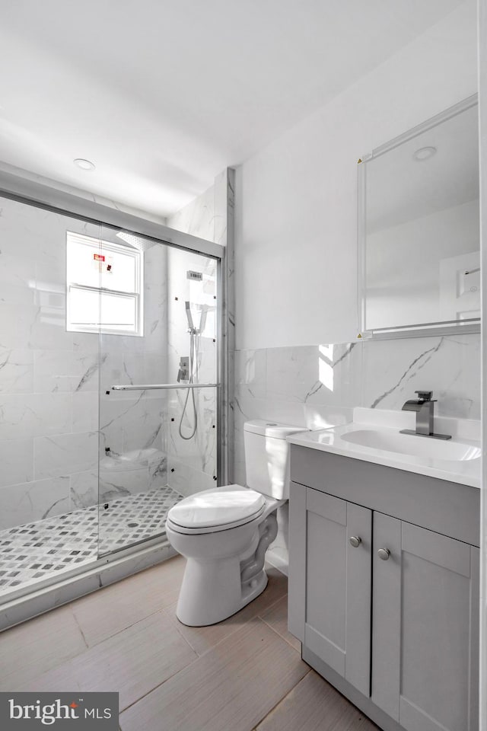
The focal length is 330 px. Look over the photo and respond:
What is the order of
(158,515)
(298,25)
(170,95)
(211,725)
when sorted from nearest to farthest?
(211,725), (298,25), (170,95), (158,515)

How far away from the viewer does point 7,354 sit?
226 cm

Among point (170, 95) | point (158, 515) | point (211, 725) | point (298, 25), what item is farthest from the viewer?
point (158, 515)

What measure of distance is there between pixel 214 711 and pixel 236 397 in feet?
4.80

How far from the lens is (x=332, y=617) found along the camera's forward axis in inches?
42.2

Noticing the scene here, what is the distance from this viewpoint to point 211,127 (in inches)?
73.6

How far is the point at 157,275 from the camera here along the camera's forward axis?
2.01 metres

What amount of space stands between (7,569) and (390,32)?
3.03 meters

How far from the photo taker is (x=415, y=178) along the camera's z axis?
1.34 metres

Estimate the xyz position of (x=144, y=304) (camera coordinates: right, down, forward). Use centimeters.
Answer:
(-59, -36, 196)

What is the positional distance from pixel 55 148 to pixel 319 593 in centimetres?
270

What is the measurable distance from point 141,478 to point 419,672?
1.55 metres

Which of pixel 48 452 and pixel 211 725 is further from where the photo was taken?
pixel 48 452

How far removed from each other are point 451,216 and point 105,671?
2.11 m

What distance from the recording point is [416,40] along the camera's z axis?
1.33 metres

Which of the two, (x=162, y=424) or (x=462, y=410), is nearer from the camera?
(x=462, y=410)

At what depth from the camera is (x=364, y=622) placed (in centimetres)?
97

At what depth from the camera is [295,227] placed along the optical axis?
5.98ft

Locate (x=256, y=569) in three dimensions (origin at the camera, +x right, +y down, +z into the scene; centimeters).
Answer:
(6, 101, 165)

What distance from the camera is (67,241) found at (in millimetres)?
2484

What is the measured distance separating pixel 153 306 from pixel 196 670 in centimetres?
171

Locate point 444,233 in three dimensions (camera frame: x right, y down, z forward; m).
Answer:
(0.77, -0.50, 1.26)
